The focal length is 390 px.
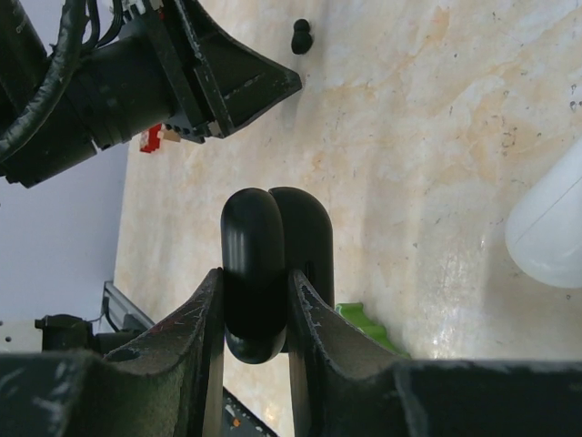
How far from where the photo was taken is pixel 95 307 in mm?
798

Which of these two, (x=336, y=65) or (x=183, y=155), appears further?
(x=183, y=155)

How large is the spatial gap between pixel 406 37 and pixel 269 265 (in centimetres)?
17.7

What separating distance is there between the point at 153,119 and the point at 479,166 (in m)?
0.194

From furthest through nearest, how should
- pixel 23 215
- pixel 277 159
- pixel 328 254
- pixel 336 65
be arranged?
pixel 23 215
pixel 277 159
pixel 336 65
pixel 328 254

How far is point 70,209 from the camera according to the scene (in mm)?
757

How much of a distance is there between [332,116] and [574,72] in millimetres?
147

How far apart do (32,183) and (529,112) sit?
0.871ft

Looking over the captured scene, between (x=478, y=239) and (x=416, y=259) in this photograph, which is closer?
(x=478, y=239)

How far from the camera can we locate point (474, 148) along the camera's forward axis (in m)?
0.196

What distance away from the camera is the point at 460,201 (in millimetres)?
199

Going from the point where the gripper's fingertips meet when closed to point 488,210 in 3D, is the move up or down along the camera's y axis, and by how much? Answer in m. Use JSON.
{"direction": "up", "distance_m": 0.025}

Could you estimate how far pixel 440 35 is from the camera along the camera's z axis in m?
0.218

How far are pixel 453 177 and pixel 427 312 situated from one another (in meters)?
0.070

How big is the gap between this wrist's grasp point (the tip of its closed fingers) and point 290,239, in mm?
18

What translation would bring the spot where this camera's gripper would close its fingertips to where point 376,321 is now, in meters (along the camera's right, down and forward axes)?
(0.062, 0.039, 0.085)

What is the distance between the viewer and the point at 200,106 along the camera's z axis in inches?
10.02

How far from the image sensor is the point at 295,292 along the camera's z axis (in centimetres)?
11.7

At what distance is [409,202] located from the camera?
0.731 ft

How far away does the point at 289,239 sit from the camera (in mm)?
145

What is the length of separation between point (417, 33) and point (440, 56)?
0.025m

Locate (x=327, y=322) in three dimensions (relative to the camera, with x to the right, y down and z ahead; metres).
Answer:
(0.009, 0.024, 0.093)

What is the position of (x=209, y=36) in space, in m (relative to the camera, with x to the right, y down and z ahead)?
(-0.052, -0.115, 0.247)

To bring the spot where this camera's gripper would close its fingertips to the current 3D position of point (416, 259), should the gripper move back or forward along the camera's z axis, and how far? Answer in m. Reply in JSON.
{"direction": "forward", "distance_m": 0.067}

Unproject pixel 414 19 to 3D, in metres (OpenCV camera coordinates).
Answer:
(0.072, -0.116, 0.233)

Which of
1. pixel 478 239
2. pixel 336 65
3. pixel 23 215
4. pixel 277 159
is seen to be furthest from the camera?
pixel 23 215

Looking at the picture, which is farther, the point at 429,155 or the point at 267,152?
the point at 267,152
